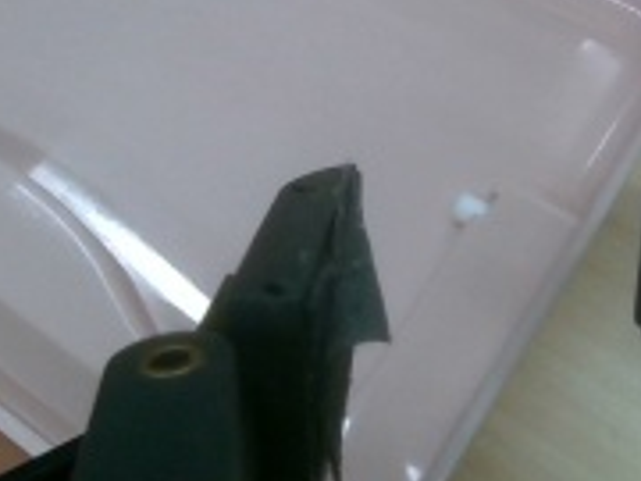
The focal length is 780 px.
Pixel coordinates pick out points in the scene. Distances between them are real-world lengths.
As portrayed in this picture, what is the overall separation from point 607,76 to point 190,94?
100mm

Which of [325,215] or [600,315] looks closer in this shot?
[325,215]

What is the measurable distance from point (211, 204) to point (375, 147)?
1.56 inches

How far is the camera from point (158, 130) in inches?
7.43

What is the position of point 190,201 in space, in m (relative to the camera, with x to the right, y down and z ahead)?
(-0.029, -0.009, 0.183)

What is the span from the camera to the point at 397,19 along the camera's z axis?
7.39 inches

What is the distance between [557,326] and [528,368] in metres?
0.02

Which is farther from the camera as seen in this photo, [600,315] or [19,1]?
[600,315]

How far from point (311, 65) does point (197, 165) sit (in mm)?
36

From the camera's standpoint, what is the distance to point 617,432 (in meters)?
0.22

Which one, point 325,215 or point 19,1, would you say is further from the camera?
point 19,1

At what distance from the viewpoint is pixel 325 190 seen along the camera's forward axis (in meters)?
0.09

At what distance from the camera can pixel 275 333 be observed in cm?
7.3

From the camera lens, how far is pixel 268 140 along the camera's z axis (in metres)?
0.18

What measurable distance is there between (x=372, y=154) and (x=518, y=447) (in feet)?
0.34

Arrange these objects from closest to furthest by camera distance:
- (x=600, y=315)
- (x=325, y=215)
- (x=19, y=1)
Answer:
(x=325, y=215) → (x=19, y=1) → (x=600, y=315)

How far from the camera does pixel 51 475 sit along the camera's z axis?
0.07 meters

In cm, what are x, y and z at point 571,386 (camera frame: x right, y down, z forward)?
(7.5, 4.4, 22.6)

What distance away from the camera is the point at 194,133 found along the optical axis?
0.19m

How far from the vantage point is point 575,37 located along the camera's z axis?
0.18 m

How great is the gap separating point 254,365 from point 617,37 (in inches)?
5.51

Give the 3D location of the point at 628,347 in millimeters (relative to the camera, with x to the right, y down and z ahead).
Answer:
(93, 33, 226)

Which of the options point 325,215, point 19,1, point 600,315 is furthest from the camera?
point 600,315
